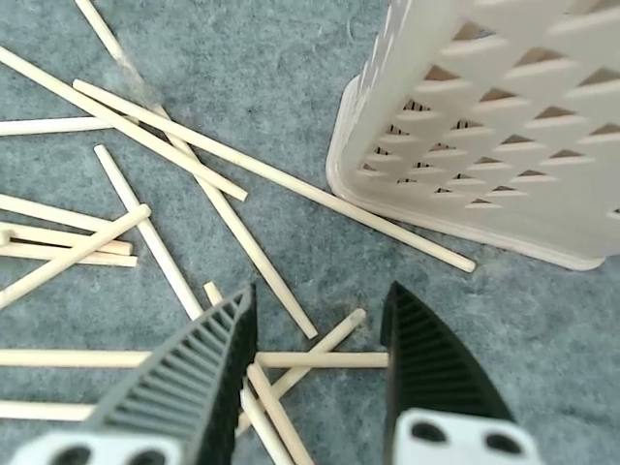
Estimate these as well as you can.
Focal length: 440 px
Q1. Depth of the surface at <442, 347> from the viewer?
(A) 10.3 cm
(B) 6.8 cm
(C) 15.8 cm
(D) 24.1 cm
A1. (A) 10.3 cm

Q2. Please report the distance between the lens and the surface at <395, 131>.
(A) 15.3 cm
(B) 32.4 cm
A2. (A) 15.3 cm

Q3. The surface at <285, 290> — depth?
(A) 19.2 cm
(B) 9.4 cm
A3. (A) 19.2 cm

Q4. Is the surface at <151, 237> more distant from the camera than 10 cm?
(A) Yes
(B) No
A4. (A) Yes

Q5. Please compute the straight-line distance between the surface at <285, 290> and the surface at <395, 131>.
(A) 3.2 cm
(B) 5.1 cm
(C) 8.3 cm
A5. (C) 8.3 cm

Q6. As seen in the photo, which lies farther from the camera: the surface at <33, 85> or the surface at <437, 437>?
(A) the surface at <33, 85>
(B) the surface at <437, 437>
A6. (A) the surface at <33, 85>

